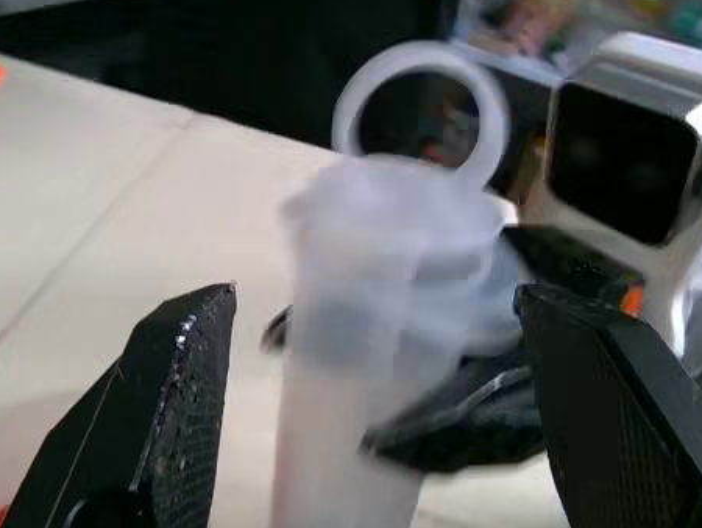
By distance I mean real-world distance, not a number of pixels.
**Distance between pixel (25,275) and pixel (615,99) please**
402 mm

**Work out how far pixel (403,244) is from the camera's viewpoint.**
111 mm

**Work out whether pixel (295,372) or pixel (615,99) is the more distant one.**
pixel (615,99)

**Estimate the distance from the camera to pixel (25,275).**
423 mm

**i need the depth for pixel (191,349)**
75 mm

